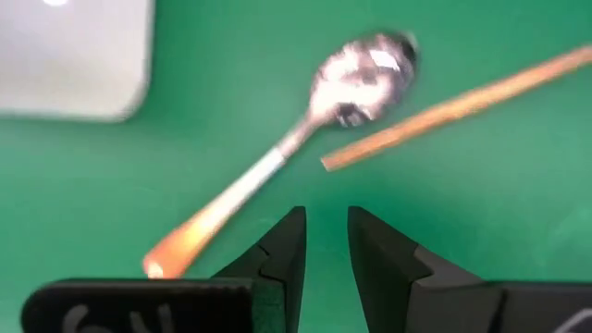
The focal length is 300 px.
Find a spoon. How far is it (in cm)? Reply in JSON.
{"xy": [364, 75], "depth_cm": 13.2}
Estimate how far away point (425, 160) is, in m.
0.133
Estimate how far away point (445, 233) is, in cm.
13.1
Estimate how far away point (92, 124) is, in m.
0.164
